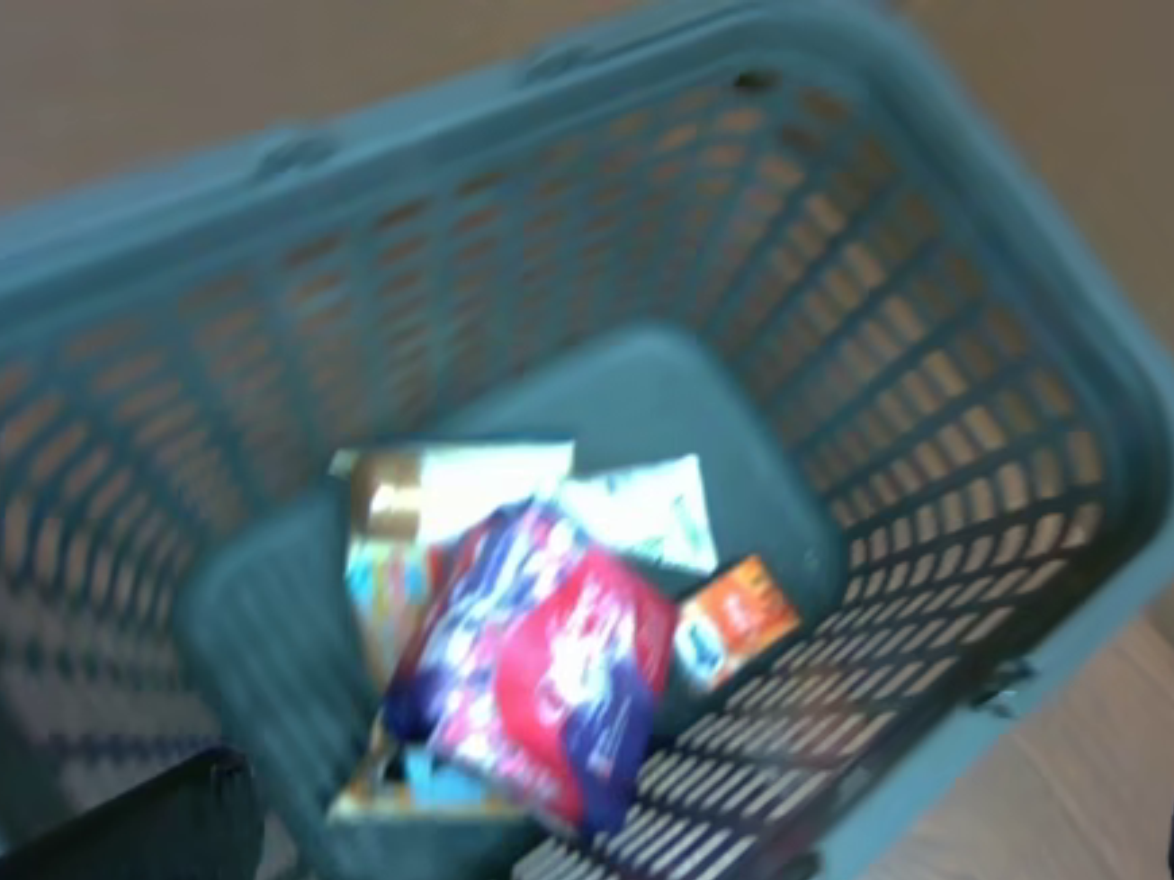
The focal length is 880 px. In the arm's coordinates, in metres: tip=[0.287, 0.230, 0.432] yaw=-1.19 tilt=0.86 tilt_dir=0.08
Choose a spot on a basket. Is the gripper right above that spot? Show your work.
Basket: pixel (681, 241)
Spot straight below the gripper: (444, 806)
Error right in the image ≈ 0.097 m
Error up in the image ≈ 0.309 m
Image right, in the arm's axes = (cos(yaw), sin(yaw)) = (cos(-1.19), sin(-1.19)) = (0.372, -0.928)
Image up, in the arm's axes = (-sin(yaw), cos(yaw)) = (0.928, 0.372)
Move = error right × image right + error up × image up = 0.097 × (0.372, -0.928) + 0.309 × (0.928, 0.372) = (0.323, 0.025) m
Target = tip + move = (0.287, 0.230) + (0.323, 0.025) = (0.610, 0.255) m
Length of the move = √(0.323² + 0.025²) = 0.324 m
Lined up (within 0.02 m)? 0.324 ≥ 0.02, so no
